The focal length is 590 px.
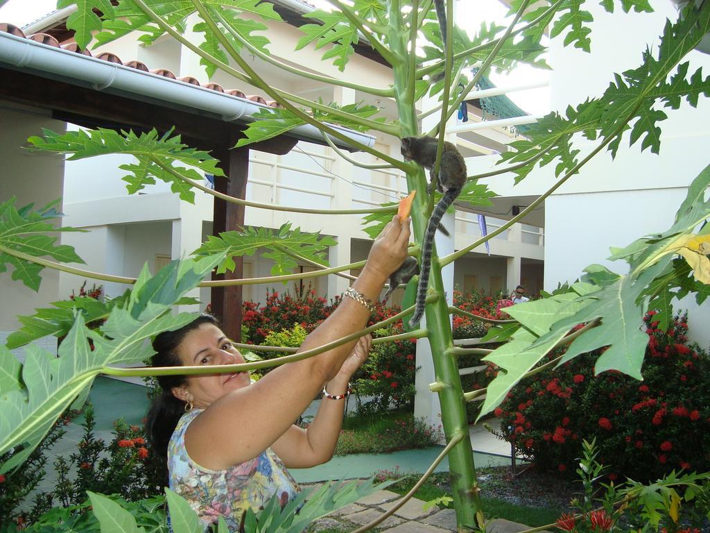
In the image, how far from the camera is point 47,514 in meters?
2.37

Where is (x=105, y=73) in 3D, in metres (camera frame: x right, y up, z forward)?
(-1.57, 1.22, 3.70)

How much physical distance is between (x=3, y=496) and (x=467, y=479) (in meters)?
2.60

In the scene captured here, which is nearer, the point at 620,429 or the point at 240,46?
the point at 240,46

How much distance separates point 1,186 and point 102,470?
273 cm

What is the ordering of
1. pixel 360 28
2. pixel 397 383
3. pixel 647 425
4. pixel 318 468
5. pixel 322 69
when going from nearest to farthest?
pixel 360 28 → pixel 647 425 → pixel 318 468 → pixel 397 383 → pixel 322 69

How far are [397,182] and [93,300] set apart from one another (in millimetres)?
12187

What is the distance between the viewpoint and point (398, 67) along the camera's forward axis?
4.40 feet

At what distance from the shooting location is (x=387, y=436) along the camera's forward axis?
21.0 ft

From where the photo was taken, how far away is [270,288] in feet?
35.5

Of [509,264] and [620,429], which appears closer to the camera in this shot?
[620,429]

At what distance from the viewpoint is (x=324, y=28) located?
5.45 feet

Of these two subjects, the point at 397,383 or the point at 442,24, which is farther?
the point at 397,383

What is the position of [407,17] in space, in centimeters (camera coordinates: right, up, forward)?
(13, 64, 150)

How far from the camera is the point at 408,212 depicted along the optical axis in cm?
122

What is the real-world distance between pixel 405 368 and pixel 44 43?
5.27 metres

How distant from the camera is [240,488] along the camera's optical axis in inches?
61.6

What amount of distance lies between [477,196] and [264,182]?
793cm

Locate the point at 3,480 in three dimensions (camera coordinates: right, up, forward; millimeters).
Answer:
(-1682, -1023, 2805)

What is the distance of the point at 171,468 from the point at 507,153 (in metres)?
1.25

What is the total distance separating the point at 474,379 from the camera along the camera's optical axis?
748 centimetres

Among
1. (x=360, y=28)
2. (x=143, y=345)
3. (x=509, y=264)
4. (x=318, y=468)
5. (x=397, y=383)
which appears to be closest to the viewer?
(x=143, y=345)

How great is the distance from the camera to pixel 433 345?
1.29 metres
